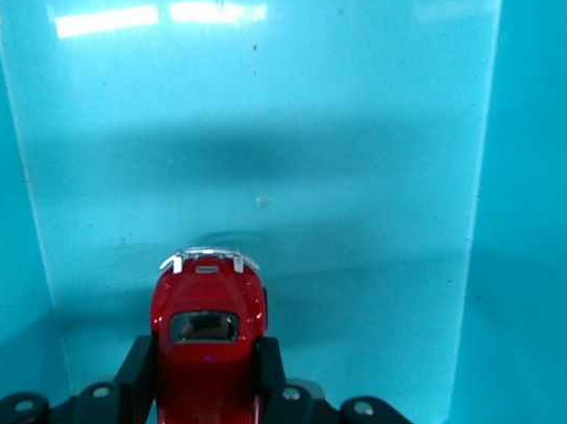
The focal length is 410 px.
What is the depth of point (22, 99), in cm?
17.8
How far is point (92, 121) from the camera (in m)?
0.184
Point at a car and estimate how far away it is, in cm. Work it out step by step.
Location: (208, 305)
Edges: (157, 356), (252, 356)
Span in pixels = 252 − 157 = 95 px
Actual span ≈ 3.4 cm
Depth = focal length × actual span / span in pixels = 410 × 3.4 / 95 = 14.7 cm
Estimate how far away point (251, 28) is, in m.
0.178
